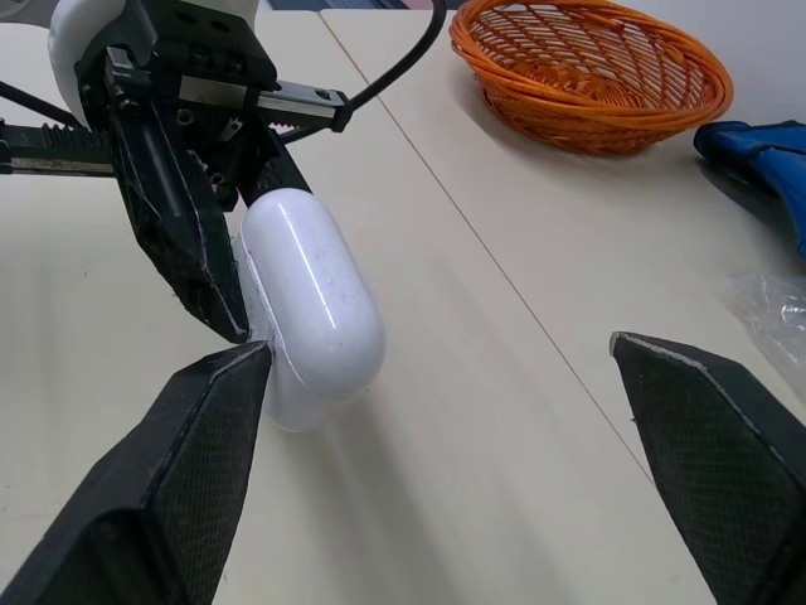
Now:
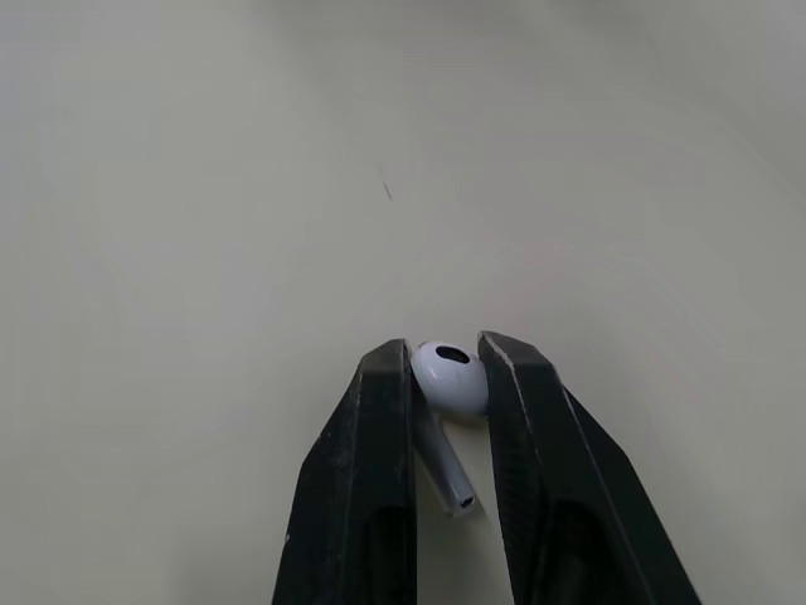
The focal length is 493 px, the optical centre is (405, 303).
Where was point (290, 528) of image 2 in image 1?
on the gripper
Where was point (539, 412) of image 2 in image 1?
on the gripper
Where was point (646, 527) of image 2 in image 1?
on the gripper
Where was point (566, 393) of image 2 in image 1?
on the gripper
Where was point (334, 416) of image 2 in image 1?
on the gripper
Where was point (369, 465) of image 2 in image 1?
on the gripper
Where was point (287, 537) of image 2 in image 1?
on the gripper
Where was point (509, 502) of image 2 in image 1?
on the gripper
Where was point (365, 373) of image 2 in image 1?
on the gripper
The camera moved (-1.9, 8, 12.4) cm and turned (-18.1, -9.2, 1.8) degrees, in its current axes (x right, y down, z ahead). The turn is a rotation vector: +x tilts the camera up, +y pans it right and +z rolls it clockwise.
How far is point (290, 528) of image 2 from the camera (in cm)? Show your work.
Match in image 1: it moves with the camera, so can't triangulate
Estimated depth ≈ 6.0 cm
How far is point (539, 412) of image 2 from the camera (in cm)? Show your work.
Match in image 1: it moves with the camera, so can't triangulate
Estimated depth ≈ 6.9 cm
